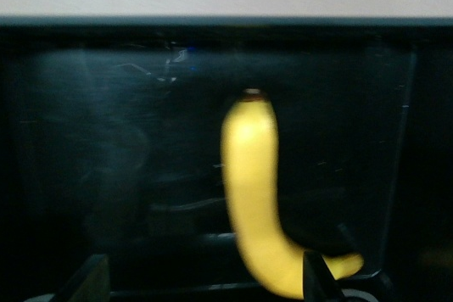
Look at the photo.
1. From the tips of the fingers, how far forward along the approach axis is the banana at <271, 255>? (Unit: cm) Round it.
Around 9 centimetres to go.
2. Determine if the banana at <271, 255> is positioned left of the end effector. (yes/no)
no
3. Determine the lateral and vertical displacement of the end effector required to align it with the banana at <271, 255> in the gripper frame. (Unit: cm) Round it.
Move the gripper 4 centimetres right and 4 centimetres down.
